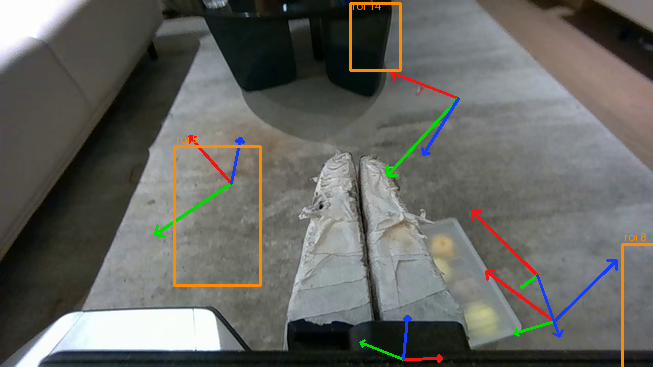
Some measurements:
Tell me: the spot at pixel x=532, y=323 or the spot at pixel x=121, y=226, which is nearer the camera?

the spot at pixel x=532, y=323

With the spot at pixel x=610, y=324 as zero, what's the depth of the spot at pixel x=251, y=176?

~36.3 cm

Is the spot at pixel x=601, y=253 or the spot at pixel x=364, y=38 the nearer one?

the spot at pixel x=601, y=253

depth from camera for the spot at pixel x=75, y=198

~104.2 cm

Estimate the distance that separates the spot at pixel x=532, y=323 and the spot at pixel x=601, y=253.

~28.2 cm

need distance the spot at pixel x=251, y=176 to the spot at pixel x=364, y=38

~58.7 cm

